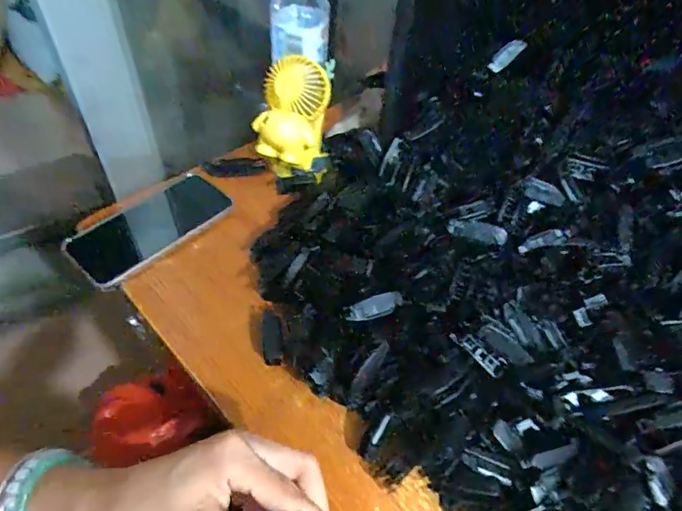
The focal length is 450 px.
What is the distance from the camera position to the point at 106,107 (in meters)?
0.581

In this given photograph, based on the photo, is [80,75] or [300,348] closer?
[300,348]

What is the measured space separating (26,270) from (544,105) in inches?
48.50

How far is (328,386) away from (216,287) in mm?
161

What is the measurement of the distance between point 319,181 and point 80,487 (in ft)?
1.263

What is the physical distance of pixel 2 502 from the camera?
257 mm

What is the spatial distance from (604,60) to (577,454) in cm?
38.5

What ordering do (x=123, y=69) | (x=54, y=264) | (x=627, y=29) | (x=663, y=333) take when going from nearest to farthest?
(x=663, y=333), (x=627, y=29), (x=123, y=69), (x=54, y=264)

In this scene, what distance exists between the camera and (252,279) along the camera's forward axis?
0.447m

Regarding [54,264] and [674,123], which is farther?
[54,264]

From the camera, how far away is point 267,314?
424 millimetres

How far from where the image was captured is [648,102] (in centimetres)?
47.7

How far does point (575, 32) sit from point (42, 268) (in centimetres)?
128.2

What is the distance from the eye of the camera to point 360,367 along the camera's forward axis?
0.358 metres

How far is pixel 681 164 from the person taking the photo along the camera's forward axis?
46.4 cm

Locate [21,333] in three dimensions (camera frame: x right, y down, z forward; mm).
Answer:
(-823, 200, 1135)

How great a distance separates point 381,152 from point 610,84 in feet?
0.809

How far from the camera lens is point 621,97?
1.572ft

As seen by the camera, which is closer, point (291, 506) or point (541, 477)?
point (291, 506)

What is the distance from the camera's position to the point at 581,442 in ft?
1.039

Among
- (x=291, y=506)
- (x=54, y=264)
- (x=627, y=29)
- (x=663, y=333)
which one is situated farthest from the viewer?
(x=54, y=264)

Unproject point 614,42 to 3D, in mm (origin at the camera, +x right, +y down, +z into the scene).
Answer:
(271, -211, 454)

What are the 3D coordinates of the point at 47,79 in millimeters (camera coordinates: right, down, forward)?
(-995, -594, 1495)
